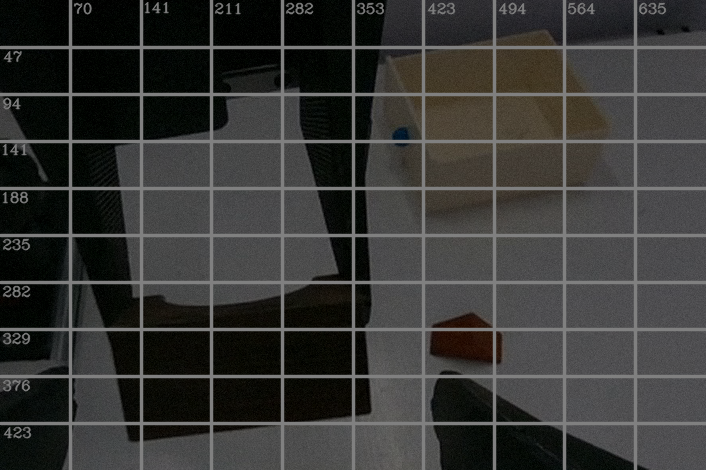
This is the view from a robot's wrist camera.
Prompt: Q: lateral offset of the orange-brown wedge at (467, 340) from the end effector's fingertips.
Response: 16.0cm to the right, roughly.

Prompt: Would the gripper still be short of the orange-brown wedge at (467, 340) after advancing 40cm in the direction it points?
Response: no

